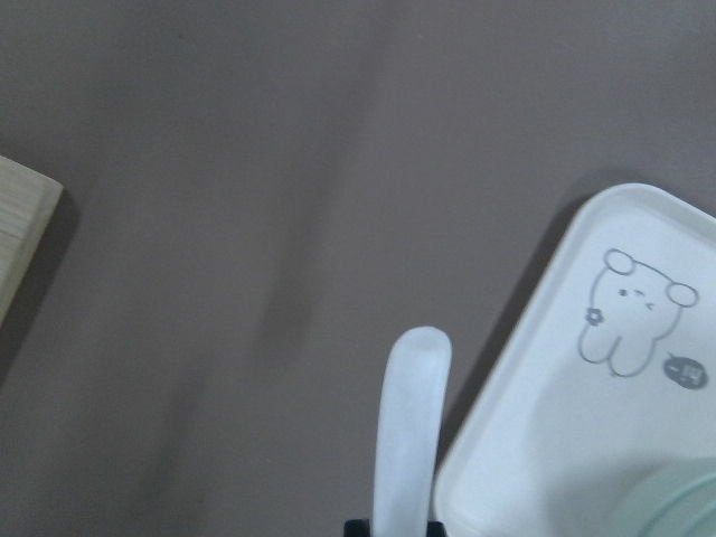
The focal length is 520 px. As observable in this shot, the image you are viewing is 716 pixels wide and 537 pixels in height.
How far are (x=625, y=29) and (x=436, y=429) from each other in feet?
0.83

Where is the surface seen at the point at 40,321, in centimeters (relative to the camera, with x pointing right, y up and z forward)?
(-17.3, -2.7, 28.3)

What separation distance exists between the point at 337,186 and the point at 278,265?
5.4 centimetres

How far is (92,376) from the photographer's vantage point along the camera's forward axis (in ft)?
0.93

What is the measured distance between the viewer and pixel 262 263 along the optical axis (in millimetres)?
284

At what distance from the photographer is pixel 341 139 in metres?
0.28

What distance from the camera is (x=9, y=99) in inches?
11.02

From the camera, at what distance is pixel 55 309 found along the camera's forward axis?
0.28 meters

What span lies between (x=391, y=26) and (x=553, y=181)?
0.12m

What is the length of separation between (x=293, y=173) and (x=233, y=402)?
0.13 m

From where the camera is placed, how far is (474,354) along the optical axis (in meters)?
0.28

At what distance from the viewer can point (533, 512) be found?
28.8 centimetres

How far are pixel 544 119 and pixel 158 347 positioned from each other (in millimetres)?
245

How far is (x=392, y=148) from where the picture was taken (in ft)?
0.93

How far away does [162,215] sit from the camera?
28.3cm

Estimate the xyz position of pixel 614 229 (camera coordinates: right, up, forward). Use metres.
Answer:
(0.140, 0.023, 0.285)

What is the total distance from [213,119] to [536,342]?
0.703ft

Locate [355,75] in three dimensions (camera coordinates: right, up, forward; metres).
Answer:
(-0.002, 0.107, 0.283)
